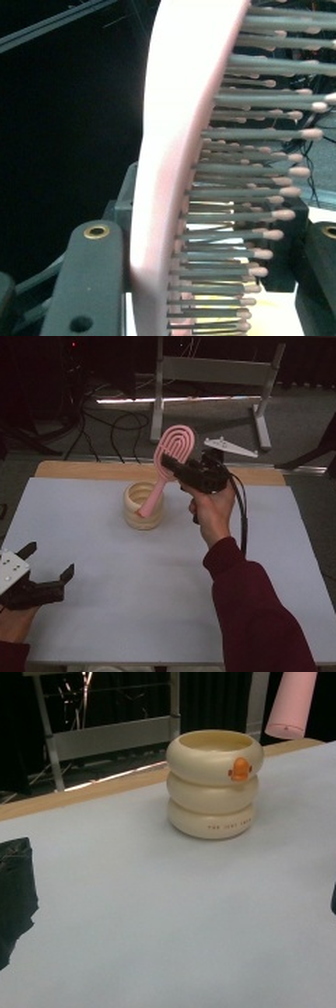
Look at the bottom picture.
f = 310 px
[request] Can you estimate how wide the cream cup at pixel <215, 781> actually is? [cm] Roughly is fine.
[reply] Approx. 10 centimeters.
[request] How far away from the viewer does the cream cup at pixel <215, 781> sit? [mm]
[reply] Approx. 296 millimeters.
